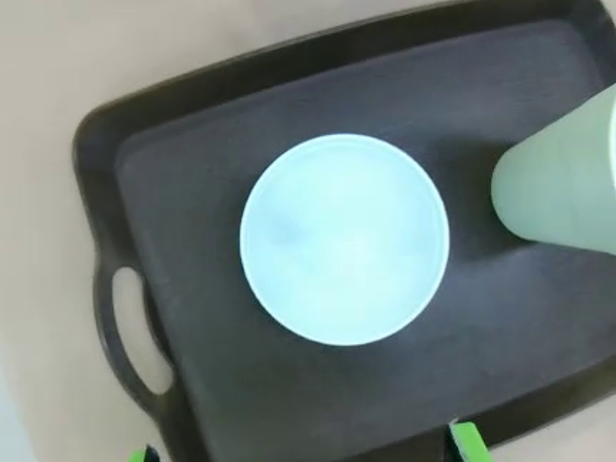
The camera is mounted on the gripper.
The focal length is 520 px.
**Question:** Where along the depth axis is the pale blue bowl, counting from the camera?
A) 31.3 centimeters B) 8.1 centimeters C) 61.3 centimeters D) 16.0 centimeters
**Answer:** A)

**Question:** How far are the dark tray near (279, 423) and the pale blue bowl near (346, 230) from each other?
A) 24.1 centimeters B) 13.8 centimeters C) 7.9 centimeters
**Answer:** B)

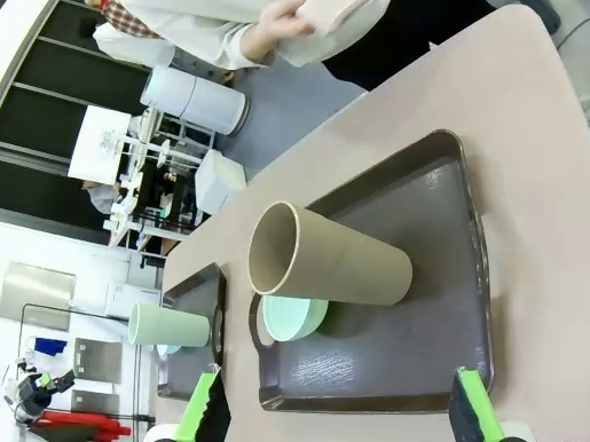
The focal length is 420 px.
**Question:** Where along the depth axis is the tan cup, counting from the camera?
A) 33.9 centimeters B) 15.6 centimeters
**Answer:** A)

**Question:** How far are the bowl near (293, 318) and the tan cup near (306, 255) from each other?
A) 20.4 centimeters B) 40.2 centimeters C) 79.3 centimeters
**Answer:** A)

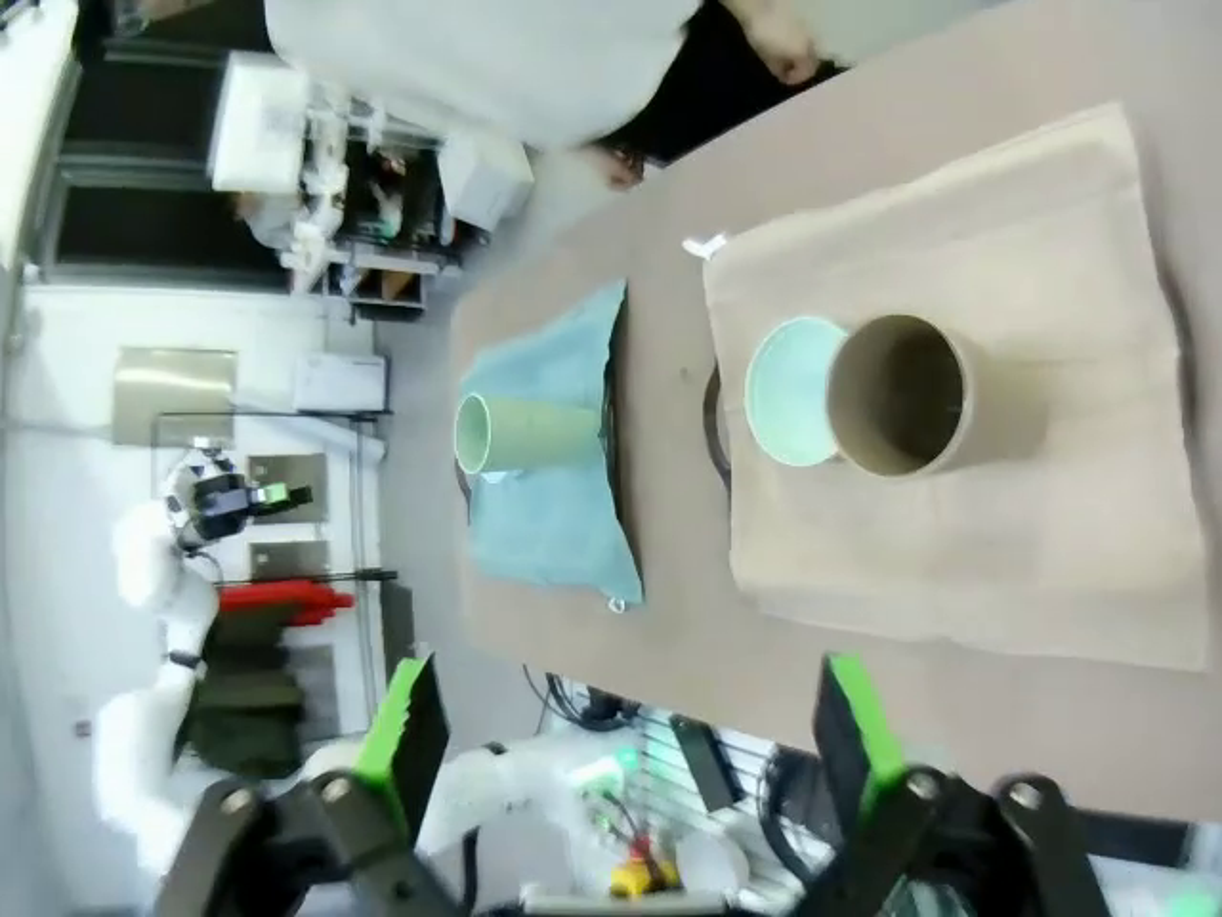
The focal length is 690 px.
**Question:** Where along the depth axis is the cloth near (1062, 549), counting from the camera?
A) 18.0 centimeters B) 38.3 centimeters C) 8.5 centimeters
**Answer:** B)

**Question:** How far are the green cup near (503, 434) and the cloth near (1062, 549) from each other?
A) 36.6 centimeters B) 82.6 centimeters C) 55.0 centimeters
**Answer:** C)

